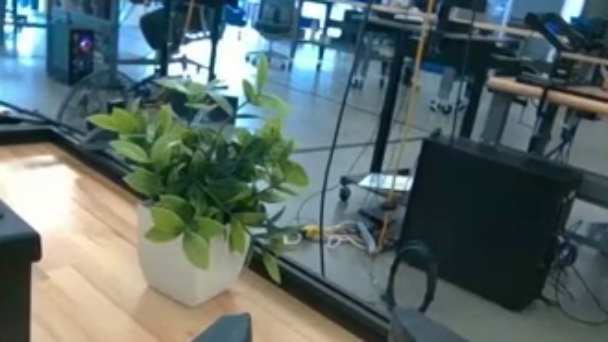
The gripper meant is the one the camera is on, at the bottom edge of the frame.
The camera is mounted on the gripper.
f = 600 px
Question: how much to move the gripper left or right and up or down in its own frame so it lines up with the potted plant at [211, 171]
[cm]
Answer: Left 5.2 centimeters, down 5.0 centimeters

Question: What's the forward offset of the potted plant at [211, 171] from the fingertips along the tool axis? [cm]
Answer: 30.6 centimeters

